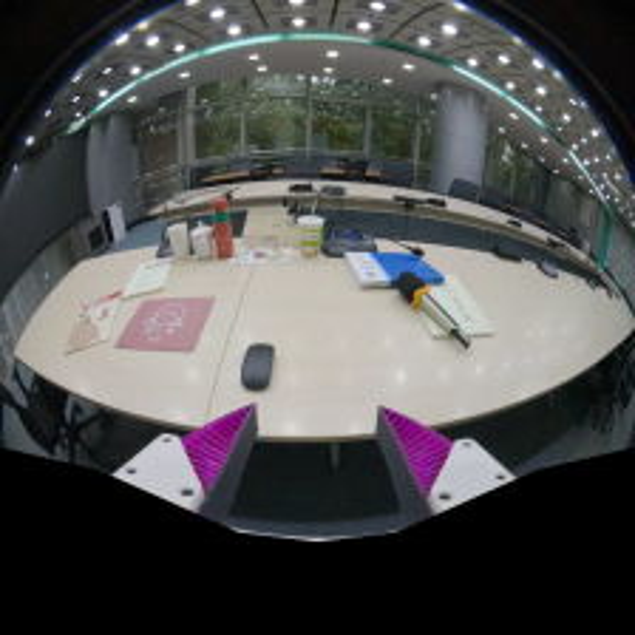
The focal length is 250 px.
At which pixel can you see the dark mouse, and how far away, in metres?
(259,367), 0.440 metres

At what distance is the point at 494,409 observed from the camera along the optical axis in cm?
38.7

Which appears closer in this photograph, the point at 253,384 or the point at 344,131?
the point at 253,384

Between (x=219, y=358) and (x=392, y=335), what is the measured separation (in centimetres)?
38.6

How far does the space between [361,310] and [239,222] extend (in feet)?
6.483

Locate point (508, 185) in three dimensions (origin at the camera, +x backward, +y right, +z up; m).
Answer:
(-3.892, 4.606, 3.161)

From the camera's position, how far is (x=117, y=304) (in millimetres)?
615

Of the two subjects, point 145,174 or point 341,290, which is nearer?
point 341,290

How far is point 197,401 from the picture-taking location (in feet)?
1.311

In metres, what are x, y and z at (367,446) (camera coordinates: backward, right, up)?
(-1.131, 0.252, -0.664)

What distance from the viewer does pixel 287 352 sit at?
1.664 feet

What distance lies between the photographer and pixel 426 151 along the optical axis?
4.364 metres

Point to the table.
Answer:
(341, 355)

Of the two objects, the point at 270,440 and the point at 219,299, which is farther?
the point at 219,299

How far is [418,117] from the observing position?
12.479ft

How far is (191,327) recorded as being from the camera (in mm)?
552

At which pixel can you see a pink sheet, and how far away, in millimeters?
(165, 324), 556 millimeters

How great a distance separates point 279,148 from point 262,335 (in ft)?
17.016

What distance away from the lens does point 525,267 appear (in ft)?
3.293

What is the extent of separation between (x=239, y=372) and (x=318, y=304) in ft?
0.907
